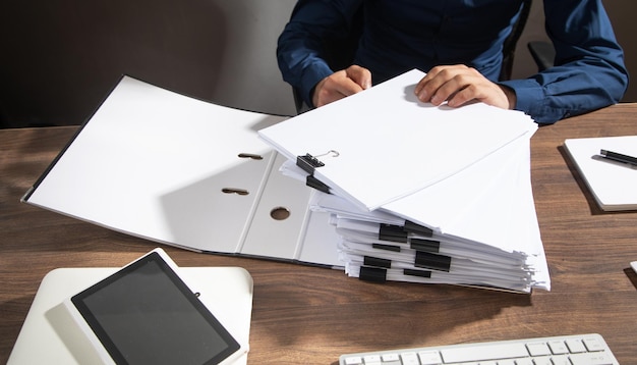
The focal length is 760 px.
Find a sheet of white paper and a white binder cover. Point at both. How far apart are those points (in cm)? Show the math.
Sheet of white paper: at (393, 140), depth: about 91.0 cm
White binder cover: at (184, 177), depth: about 99.3 cm
Offset in the image plane: about 26.7 cm
Depth offset = 99.3 - 91.0 = 8.3 cm
Distance = sqrt(offset in the image plane^2 + depth offset^2) = sqrt(26.7^2 + 8.3^2) = 28.0 cm
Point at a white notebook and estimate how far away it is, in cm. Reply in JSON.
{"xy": [606, 170], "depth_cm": 100.6}
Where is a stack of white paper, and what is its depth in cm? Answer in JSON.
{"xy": [421, 187], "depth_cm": 84.4}
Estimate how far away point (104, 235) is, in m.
0.944
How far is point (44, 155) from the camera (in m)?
1.075
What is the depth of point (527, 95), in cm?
109.7
